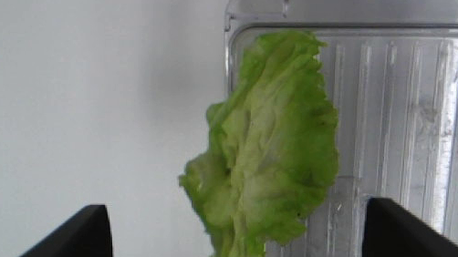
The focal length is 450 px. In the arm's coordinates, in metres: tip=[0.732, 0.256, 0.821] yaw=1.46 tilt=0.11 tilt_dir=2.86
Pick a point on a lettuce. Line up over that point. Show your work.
Lettuce: pixel (265, 170)
Spot straight below the gripper: (232, 205)
Offset right in the picture ≈ 0.016 m
Offset up in the picture ≈ -0.008 m (measured in the arm's xy plane; from this camera angle, the point appears above the landing spot)
Picture right, in the arm's axes = (cos(yaw), sin(yaw)) = (cos(1.46), sin(1.46)) = (0.111, 0.994)
Picture up, in the arm's axes = (-sin(yaw), cos(yaw)) = (-0.994, 0.111)
Move = offset right × picture right + offset up × picture up = 0.016 × (0.111, 0.994) + (-0.008) × (-0.994, 0.111) = (0.010, 0.015) m
Target = tip + move = (0.732, 0.256) + (0.010, 0.015) = (0.742, 0.271) m
Length of the move = √(0.010² + 0.015²) = 0.018 m
Lined up already (within 0.02 m)? 0.018 < 0.02, so yes
